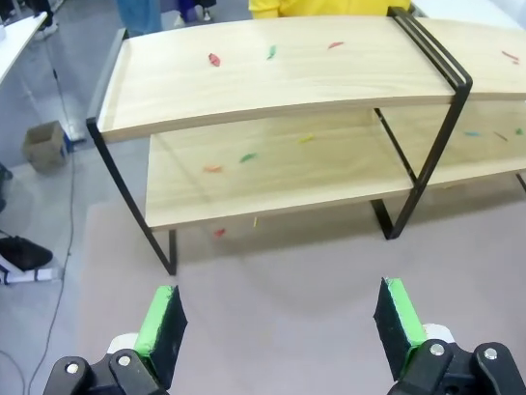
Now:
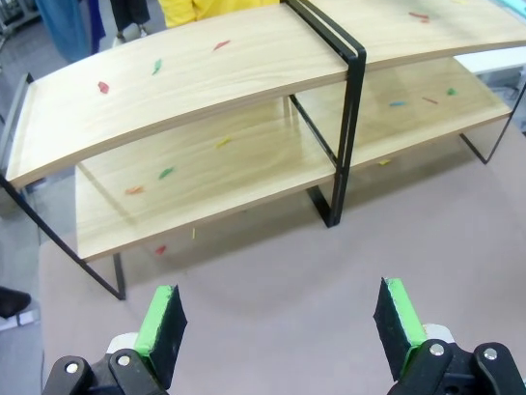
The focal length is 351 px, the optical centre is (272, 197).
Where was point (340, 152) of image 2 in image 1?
[423, 169]
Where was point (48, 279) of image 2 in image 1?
[94, 241]
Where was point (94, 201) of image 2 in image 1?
[167, 171]
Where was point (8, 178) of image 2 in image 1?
[100, 129]
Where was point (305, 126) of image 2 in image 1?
[387, 138]
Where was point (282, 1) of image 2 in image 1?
[389, 15]
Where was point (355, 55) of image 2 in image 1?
[463, 82]
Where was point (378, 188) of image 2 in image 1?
[437, 211]
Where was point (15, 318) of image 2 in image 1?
[33, 272]
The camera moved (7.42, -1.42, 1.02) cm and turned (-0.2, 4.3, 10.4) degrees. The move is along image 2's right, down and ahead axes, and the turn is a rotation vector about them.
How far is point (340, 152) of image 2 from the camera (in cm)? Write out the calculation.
Same point in image 1: (423, 169)
Lens distortion: too large to triangulate
Depth ≈ 46.7 cm
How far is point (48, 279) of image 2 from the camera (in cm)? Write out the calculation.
Same point in image 1: (94, 241)
Lens distortion: too large to triangulate
Depth ≈ 59.7 cm
